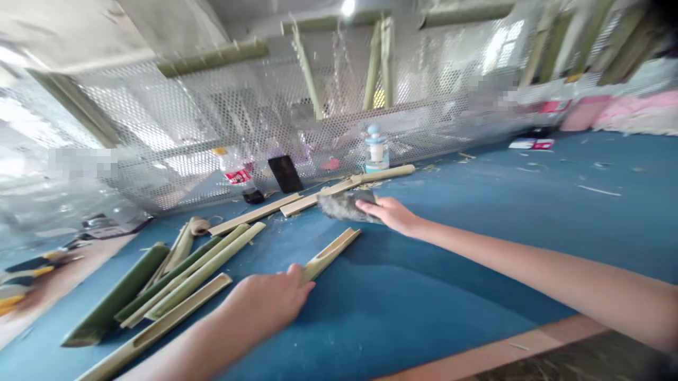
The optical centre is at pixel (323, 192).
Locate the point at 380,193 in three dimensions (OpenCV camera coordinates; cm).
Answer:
(16.5, 0.3, 48.5)

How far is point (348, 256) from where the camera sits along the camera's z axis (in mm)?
307

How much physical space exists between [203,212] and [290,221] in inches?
13.77

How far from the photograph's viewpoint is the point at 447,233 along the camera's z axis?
25.3 cm

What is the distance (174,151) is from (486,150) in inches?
40.74

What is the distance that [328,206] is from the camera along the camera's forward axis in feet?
1.059

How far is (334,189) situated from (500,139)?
712mm

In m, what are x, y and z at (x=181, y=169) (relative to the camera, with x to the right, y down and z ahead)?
(-0.445, -0.096, 0.524)

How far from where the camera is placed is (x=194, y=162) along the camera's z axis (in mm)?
518

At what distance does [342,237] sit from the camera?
0.330 metres

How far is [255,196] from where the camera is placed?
551mm

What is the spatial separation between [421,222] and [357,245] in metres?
0.129

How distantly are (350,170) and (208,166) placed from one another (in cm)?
49.9

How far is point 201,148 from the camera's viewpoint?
1.619ft

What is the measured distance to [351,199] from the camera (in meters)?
0.315

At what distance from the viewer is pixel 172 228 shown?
1.724ft

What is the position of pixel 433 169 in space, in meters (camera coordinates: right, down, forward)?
(0.368, -0.105, 0.562)
